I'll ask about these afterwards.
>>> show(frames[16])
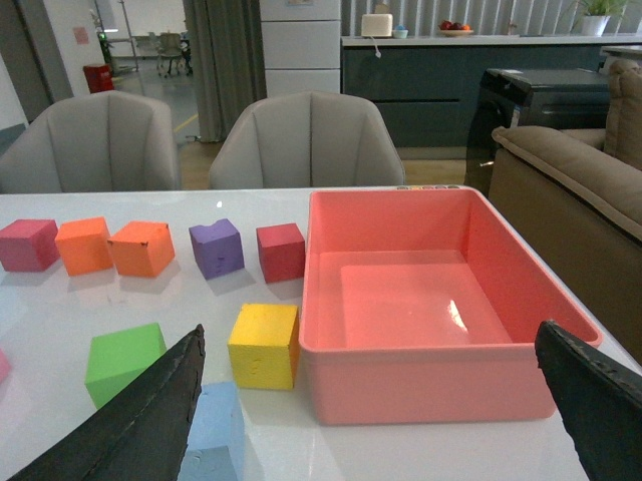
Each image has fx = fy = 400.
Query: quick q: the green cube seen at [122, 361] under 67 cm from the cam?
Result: Yep.
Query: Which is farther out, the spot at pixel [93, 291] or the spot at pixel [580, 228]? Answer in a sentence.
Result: Between the spot at pixel [93, 291] and the spot at pixel [580, 228], the object deeper in the scene is the spot at pixel [580, 228].
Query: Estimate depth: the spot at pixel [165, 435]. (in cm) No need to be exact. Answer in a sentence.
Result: In camera coordinates, the spot at pixel [165, 435] has a depth of 8 cm.
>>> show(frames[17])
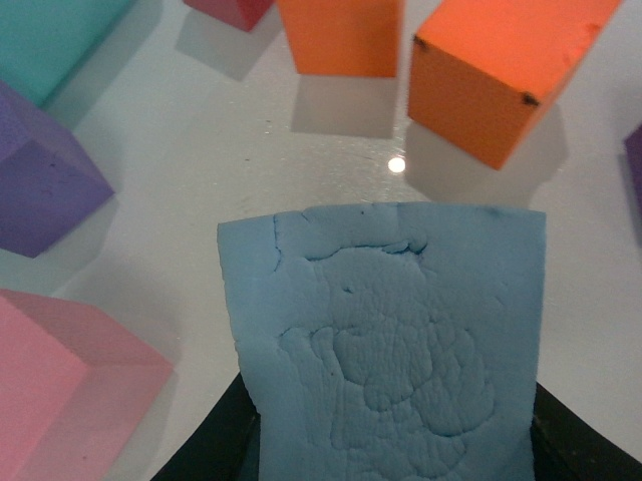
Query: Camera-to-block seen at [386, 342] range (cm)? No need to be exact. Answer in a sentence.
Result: The block seen at [386, 342] appears at a camera distance of 7 cm.
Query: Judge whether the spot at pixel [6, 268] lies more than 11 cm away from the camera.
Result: Yep.
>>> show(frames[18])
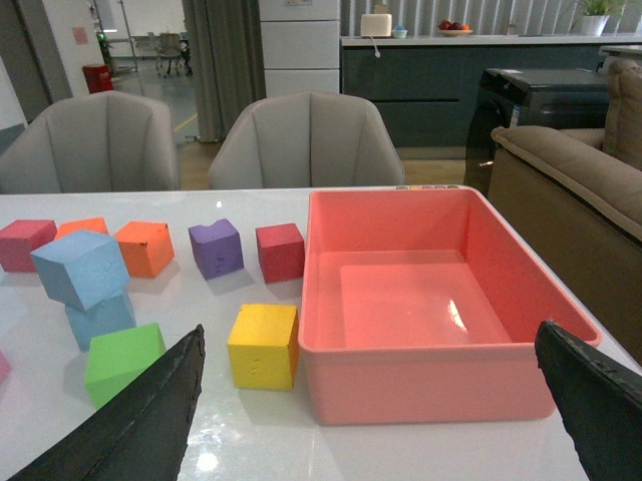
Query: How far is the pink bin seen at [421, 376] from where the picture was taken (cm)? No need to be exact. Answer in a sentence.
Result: The camera sees the pink bin seen at [421, 376] at a depth of 33 cm.
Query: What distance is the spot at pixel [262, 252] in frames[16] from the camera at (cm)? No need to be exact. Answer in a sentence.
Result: The camera sees the spot at pixel [262, 252] in frames[16] at a depth of 55 cm.
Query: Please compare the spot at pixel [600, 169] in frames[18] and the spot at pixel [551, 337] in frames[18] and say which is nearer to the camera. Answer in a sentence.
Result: From the camera's viewpoint, the closer of the spot at pixel [600, 169] in frames[18] and the spot at pixel [551, 337] in frames[18] is the spot at pixel [551, 337] in frames[18].
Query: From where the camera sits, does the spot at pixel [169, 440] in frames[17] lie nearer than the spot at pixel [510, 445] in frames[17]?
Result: Nope.
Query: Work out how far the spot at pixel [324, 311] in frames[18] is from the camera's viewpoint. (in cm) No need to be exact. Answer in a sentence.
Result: The estimated depth of the spot at pixel [324, 311] in frames[18] from the camera is 52 cm.
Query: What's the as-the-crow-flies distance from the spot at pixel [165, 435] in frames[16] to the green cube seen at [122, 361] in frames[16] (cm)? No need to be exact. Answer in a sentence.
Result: As the crow flies, the spot at pixel [165, 435] in frames[16] to the green cube seen at [122, 361] in frames[16] is 32 cm.
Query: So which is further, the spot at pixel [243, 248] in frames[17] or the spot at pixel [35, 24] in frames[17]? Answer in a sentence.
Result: Given the spot at pixel [243, 248] in frames[17] and the spot at pixel [35, 24] in frames[17], the farther one from the lens is the spot at pixel [35, 24] in frames[17].
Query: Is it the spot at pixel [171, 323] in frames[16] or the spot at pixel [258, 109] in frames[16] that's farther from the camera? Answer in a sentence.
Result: Looking at the spot at pixel [171, 323] in frames[16] and the spot at pixel [258, 109] in frames[16], the one further back is the spot at pixel [258, 109] in frames[16].
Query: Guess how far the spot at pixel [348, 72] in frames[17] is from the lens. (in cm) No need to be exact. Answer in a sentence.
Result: The spot at pixel [348, 72] in frames[17] has a depth from the camera of 24 cm.
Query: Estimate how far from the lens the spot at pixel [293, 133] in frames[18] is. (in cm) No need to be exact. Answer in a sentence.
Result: Seen from the camera, the spot at pixel [293, 133] in frames[18] lies at a depth of 106 cm.
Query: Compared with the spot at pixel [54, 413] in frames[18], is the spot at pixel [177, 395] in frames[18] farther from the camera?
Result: Nope.
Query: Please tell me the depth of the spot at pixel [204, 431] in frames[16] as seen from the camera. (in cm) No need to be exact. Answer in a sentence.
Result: The depth of the spot at pixel [204, 431] in frames[16] is 29 cm.
